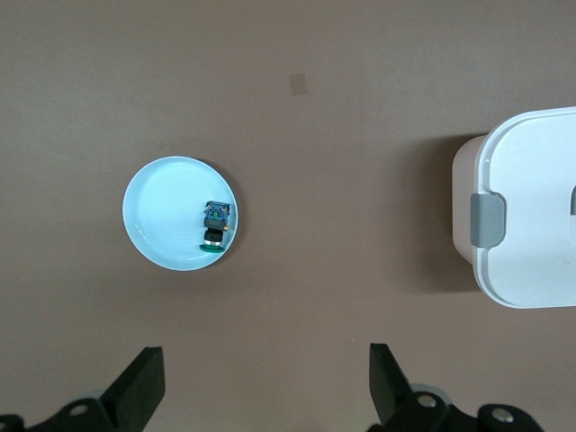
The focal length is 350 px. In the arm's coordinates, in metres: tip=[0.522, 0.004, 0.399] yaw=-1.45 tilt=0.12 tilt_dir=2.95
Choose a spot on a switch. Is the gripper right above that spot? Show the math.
Switch: pixel (216, 225)
Where the gripper would land: (293, 207)
Offset right in the picture ≈ -0.118 m
Offset up in the picture ≈ -0.019 m
Picture right, in the arm's axes = (cos(yaw), sin(yaw)) = (cos(-1.45), sin(-1.45)) = (0.121, -0.993)
Picture up, in the arm's axes = (-sin(yaw), cos(yaw)) = (0.993, 0.121)
Move = offset right * picture right + offset up * picture up = -0.118 * (0.121, -0.993) + (-0.019) * (0.993, 0.121) = (-0.033, 0.115) m
Target = tip + move = (0.522, 0.004) + (-0.033, 0.115) = (0.489, 0.119) m
Length of the move = sqrt((-0.033)^2 + 0.115^2) = 0.120 m
Lined up (within 0.02 m)? 0.120 >= 0.02, so no
